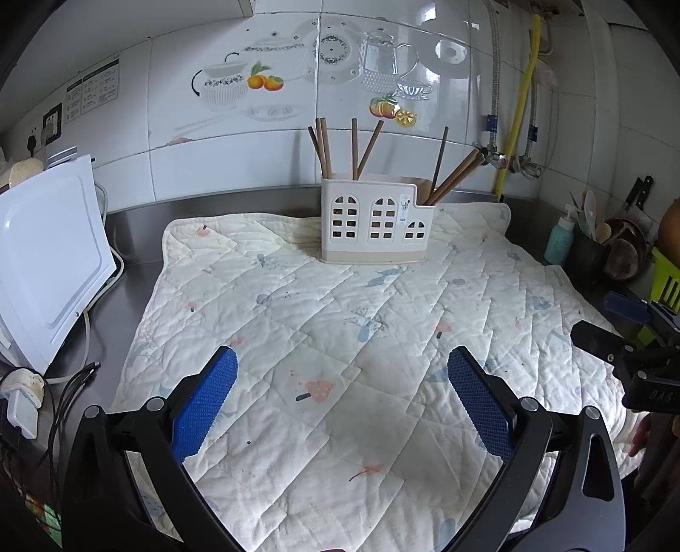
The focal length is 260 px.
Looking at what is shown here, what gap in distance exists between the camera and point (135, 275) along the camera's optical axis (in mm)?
404

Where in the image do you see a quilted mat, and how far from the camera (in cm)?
[340,331], 30.3 cm

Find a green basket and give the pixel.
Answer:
(665,284)

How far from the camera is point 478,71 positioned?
1.297 ft

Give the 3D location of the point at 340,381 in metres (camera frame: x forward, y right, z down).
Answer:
(0.243, -0.002, 0.105)

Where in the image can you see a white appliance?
(46, 254)

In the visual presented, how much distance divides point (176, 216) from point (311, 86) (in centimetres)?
35.3

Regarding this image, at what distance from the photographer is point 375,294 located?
0.370 metres

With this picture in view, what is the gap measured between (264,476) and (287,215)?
42.1 centimetres

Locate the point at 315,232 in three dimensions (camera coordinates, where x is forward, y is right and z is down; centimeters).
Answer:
(47.5, -5.0, -7.7)

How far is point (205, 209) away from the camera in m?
0.435

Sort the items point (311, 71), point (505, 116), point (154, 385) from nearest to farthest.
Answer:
point (154, 385) < point (311, 71) < point (505, 116)

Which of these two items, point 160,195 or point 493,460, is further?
point 160,195

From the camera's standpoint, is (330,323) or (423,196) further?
(423,196)

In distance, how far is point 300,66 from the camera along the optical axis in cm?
35.2

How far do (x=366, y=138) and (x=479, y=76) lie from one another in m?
0.328

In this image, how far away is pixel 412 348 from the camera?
0.926ft

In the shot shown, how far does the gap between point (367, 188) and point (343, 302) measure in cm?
17.4

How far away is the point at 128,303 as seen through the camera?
0.335m

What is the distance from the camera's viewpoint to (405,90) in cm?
40.9

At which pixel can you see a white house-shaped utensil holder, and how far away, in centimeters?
(376, 221), 41.1 centimeters
